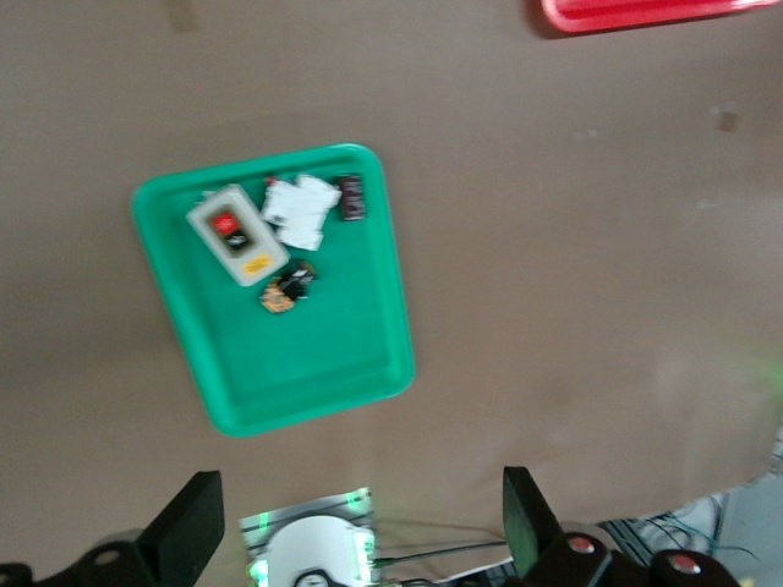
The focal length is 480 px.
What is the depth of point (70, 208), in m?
0.491
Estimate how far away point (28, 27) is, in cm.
43.1
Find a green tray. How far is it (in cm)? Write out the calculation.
Position in the image: (270, 372)
Endpoints: (251, 160), (301, 419)
Size in the image = √((301 − 251)² + (419 − 160)²) = 264 px
Real size ≈ 32.8 cm
Distance from the camera = focal length × real size ÷ size in the image = 480 × 32.8 ÷ 264 = 59.6 cm
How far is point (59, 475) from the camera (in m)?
0.597
